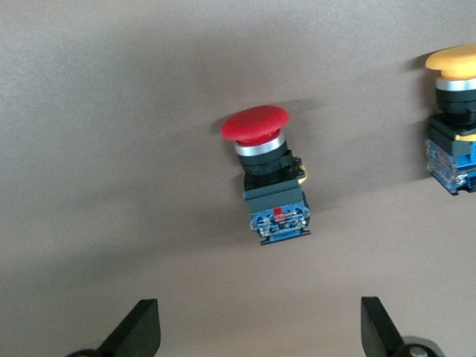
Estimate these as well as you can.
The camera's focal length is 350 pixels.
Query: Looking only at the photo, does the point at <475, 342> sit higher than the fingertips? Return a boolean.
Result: False
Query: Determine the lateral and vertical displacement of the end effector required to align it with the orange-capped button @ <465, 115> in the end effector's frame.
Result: Right: 10.9 cm, up: 9.1 cm
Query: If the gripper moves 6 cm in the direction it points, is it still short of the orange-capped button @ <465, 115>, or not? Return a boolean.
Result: False
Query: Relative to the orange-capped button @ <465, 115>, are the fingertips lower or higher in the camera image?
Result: Lower
